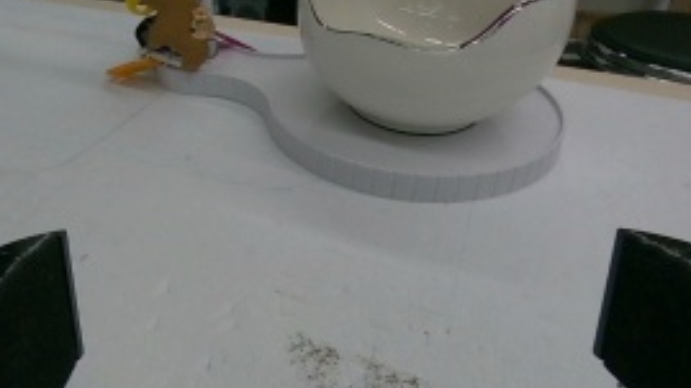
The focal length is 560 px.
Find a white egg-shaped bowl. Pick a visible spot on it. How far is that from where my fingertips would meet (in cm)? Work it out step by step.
Where the fingertips would meet: at (320, 273), depth: about 11.2 cm
White egg-shaped bowl: at (437, 1), depth: about 32.2 cm
Ahead = object depth - fingertip depth = 32.2 - 11.2 = 21.0 cm
Right of the fingertips: about 8.5 cm
Down from the fingertips: about -14.2 cm
Total distance = sqrt(ahead^2 + right^2 + down^2) = sqrt(21.0^2 + 8.5^2 + (-14.2)^2) = 26.7 cm
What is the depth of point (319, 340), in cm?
20.2
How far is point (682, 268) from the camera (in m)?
0.078
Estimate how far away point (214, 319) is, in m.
0.210
